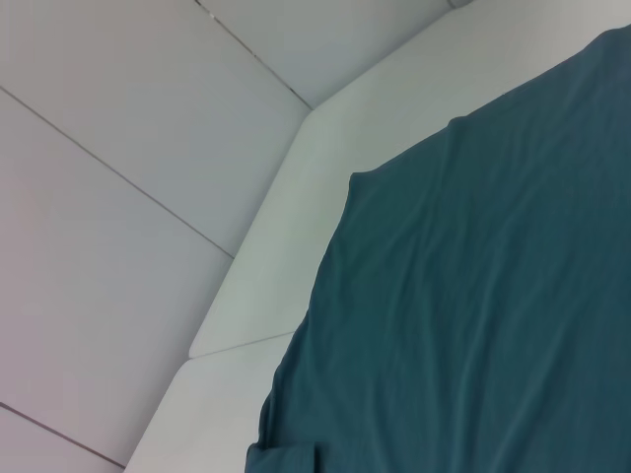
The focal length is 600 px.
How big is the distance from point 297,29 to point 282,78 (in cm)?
13.7

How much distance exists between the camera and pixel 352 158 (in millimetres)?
933

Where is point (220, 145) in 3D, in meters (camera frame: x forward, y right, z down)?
(1.142, -0.192, -0.181)

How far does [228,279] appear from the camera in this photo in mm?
1048

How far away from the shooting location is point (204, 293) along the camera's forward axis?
1062mm

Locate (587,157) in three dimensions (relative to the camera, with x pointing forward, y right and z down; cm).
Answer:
(50.8, 22.4, -7.0)

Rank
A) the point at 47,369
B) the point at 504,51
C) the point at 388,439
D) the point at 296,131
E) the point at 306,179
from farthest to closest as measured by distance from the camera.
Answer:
the point at 296,131
the point at 306,179
the point at 47,369
the point at 504,51
the point at 388,439

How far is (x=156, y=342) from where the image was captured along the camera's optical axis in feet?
3.27

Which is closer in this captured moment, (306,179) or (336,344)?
(336,344)

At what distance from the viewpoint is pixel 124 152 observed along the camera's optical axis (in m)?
1.02

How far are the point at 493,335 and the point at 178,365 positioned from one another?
675 mm

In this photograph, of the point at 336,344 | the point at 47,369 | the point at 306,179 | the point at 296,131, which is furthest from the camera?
the point at 296,131

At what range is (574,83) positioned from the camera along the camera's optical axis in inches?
23.13

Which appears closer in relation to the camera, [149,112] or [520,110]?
[520,110]

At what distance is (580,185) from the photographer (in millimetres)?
493

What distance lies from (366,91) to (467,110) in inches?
15.30

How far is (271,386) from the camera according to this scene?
2.265 feet

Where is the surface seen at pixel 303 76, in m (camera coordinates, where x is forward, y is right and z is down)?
(1.231, -0.036, -0.337)

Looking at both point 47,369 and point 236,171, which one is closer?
point 47,369

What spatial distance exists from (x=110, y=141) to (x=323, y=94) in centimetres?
45.4

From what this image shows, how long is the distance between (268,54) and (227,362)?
2.174 ft

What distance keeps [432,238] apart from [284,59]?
0.72 metres

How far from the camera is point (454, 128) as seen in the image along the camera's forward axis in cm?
72.0
